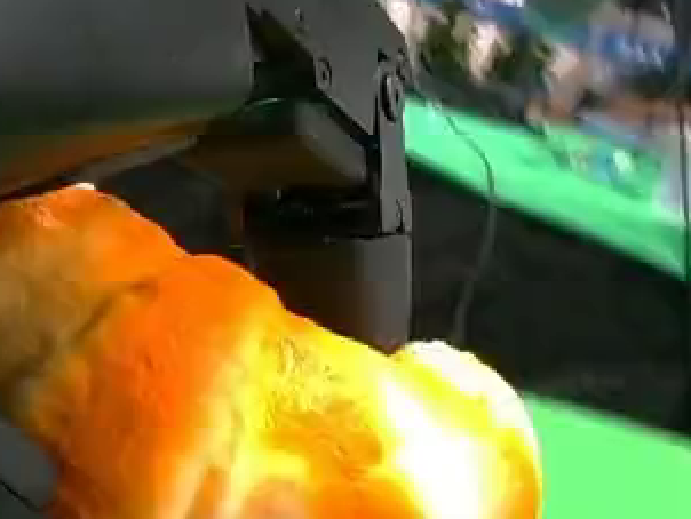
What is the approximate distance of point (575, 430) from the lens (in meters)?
0.49

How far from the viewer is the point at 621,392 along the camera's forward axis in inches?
34.14

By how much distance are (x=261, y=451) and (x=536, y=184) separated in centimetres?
78.2

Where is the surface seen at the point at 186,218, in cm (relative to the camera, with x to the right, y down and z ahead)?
(-15.6, -3.9, 88.1)

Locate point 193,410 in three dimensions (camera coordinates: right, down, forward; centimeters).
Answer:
(-1.7, 1.7, 10.1)

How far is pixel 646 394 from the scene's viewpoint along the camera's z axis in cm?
86.5

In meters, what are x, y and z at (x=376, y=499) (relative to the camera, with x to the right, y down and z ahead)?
(0.004, 0.028, 0.104)

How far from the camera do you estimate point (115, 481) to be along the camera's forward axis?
0.10m

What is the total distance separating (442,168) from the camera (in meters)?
0.86

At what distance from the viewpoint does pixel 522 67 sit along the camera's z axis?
160.5 centimetres

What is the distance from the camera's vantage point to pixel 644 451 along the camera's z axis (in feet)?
1.61

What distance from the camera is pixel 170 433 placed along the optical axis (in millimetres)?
99

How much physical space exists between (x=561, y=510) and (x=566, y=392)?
1.657 ft

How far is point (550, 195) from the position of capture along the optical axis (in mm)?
853
